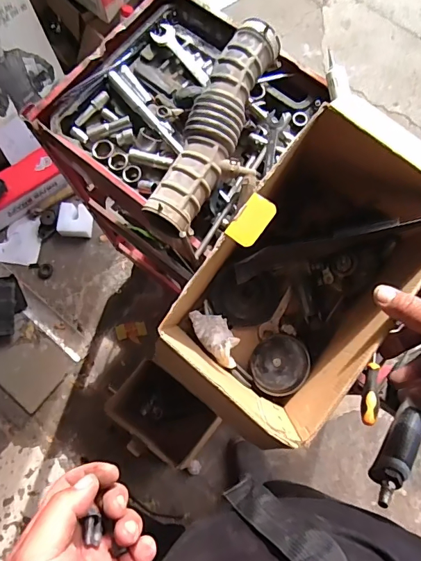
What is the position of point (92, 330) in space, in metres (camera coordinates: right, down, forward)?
(-0.391, 0.167, 1.439)

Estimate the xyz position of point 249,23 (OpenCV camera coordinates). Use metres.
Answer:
(0.058, -0.388, 0.655)

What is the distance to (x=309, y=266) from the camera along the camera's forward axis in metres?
0.57

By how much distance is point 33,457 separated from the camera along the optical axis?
4.322 ft

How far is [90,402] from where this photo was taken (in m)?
1.35

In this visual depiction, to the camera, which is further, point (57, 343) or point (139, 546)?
point (57, 343)

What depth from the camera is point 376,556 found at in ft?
0.95

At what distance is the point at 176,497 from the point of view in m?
1.29

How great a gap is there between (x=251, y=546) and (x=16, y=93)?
148.4cm

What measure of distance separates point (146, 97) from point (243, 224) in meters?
0.44

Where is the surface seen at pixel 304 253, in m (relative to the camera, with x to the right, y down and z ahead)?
(0.122, -0.036, 0.561)

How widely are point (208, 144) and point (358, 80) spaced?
132.8cm

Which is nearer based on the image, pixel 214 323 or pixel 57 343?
pixel 214 323

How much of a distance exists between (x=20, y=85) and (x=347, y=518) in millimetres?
1504

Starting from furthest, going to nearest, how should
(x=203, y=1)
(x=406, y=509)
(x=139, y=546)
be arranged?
(x=203, y=1)
(x=406, y=509)
(x=139, y=546)

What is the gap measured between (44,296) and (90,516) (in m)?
1.20

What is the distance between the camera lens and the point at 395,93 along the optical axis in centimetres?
165.7

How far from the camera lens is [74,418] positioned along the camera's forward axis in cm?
134.7

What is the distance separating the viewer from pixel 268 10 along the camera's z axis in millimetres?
1737

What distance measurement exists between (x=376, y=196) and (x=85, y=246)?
1169mm

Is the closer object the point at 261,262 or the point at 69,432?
the point at 261,262

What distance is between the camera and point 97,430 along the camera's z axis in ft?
4.39

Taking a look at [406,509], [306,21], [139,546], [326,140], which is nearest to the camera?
[139,546]
